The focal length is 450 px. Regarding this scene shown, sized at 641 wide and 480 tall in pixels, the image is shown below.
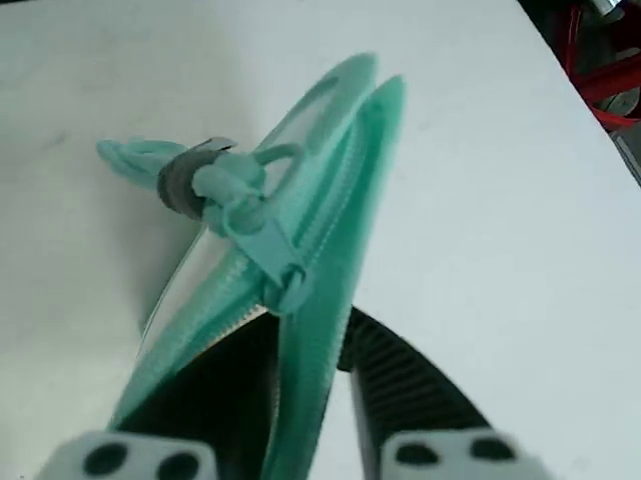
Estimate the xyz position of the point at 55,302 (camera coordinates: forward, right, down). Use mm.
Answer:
(247, -140, 38)

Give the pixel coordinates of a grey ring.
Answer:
(180, 185)

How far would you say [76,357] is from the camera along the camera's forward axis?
0.254 meters

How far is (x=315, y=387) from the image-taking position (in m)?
0.110

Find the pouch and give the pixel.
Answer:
(337, 160)

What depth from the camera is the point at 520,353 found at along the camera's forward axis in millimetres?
366

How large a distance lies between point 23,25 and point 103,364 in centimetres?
18.3

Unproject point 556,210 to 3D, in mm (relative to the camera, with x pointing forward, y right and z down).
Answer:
(357, 189, -17)

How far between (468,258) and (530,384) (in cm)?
12.9

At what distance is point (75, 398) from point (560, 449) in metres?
0.383

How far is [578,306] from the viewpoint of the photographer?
379 mm

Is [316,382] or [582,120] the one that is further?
[582,120]

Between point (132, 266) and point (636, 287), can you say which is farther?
point (636, 287)

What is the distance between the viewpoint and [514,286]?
1.162 feet

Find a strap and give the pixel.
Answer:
[136, 158]

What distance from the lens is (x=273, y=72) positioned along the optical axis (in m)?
0.270

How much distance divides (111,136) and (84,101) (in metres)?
0.021

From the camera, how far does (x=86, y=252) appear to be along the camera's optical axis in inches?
9.79

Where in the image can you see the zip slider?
[288,288]

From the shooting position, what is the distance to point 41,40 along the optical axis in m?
0.229
